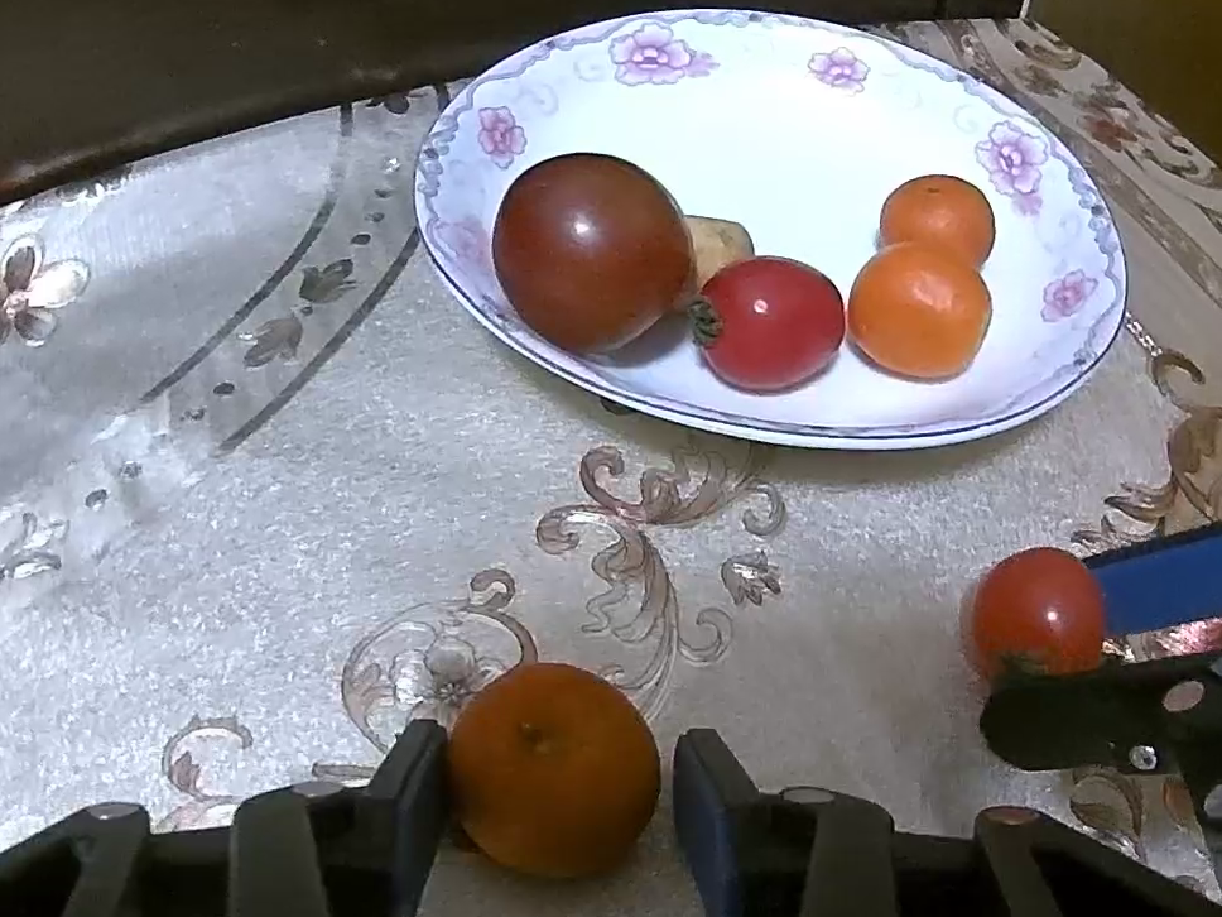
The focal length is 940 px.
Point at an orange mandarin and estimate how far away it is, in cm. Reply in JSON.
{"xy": [553, 768], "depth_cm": 13.7}
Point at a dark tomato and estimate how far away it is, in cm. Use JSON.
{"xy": [591, 250], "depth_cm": 17.9}
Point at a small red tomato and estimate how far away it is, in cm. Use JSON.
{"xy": [1037, 610], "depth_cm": 15.8}
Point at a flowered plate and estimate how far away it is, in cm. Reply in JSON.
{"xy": [893, 120], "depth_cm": 25.8}
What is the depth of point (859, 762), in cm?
16.6
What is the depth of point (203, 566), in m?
0.189
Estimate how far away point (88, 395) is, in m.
0.215
